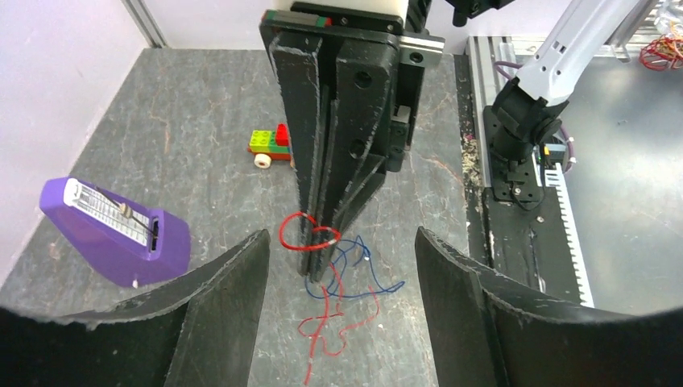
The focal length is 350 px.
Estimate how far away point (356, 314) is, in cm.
48.0
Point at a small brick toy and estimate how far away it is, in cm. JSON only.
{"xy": [270, 147], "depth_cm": 57.9}
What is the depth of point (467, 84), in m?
0.69
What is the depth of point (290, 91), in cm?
15.2
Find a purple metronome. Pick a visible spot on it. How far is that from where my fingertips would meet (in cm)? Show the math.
Where the fingertips would meet: at (341, 239), depth ≈ 14.9 cm
Purple metronome: at (112, 234), depth ≈ 41.8 cm
Ahead = object depth − fingertip depth = 41.8 − 14.9 = 26.9 cm
Right of the fingertips ≈ -28.3 cm
Down from the fingertips ≈ 3.0 cm
Distance = √(ahead² + right² + down²) = √(26.9² + (-28.3)² + 3.0²) = 39.2 cm
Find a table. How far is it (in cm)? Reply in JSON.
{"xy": [335, 322], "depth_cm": 47.7}
